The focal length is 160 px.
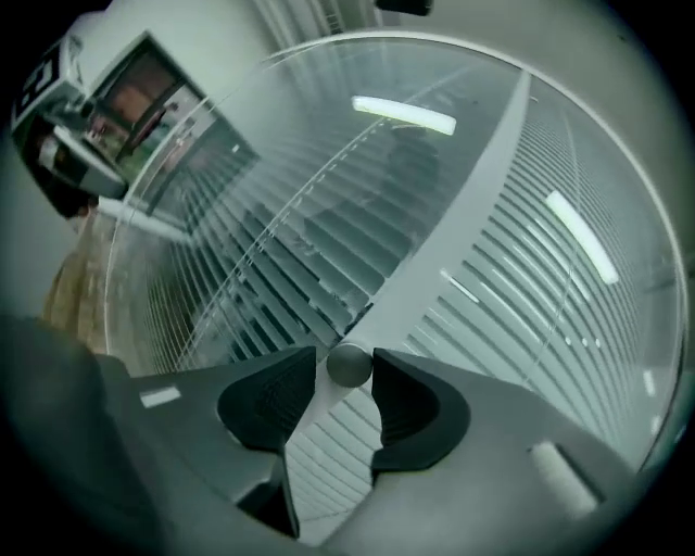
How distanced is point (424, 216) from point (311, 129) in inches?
9.83

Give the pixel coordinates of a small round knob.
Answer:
(349, 365)

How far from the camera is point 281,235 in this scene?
0.187 m

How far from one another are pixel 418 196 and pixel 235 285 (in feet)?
0.807

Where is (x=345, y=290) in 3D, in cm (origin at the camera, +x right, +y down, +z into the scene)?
(-0.2, 1.6, 15.6)

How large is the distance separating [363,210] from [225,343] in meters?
0.235

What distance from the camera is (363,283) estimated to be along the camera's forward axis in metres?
0.153

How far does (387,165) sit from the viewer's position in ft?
0.586

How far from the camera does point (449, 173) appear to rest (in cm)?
16.0

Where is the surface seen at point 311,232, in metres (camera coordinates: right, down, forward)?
(-0.041, -0.047, 0.179)

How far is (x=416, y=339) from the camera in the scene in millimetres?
127

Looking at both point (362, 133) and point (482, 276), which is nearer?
point (482, 276)

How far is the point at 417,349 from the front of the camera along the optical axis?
0.126 metres

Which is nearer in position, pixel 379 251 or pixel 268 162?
pixel 379 251

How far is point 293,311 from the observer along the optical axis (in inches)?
6.42

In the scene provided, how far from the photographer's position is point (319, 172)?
0.650 feet

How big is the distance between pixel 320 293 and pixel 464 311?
13.5 centimetres
